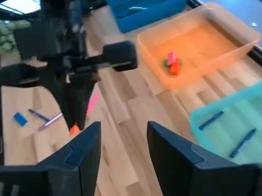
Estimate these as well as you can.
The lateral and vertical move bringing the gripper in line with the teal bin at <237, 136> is 27.1 cm right and 16.1 cm down.
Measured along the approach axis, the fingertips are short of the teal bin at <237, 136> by 23.7 cm.
